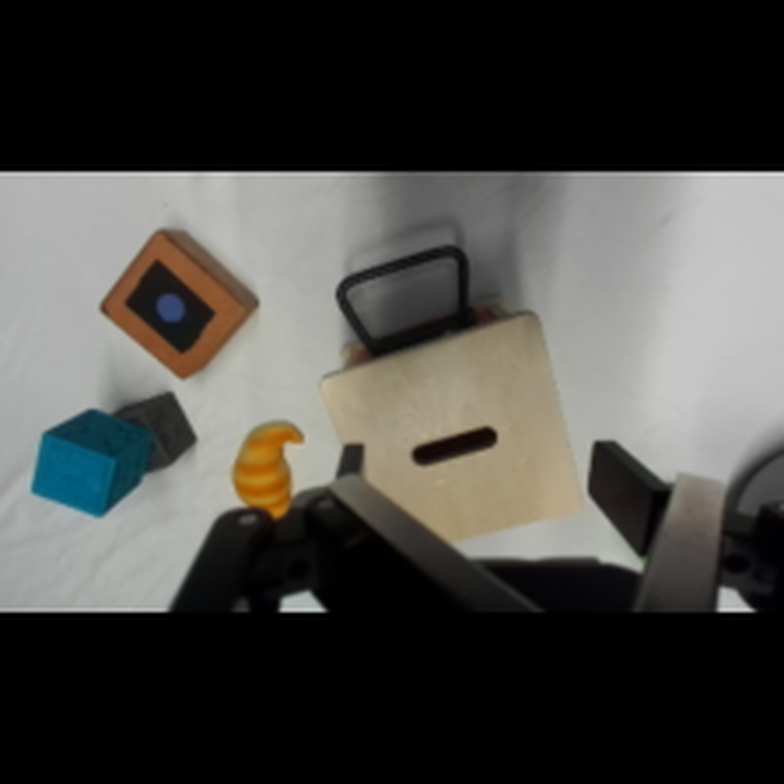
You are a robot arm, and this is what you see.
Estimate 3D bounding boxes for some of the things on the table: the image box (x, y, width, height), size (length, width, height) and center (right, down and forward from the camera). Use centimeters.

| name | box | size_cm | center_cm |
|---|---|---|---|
| blue cube | [32, 410, 122, 108] | [6.6, 6.6, 9.9] | [-24.3, 4.8, 37.7] |
| dark gray cube | [116, 392, 80, 80] | [6.1, 3.1, 4.8] | [-21.4, 3.3, 39.8] |

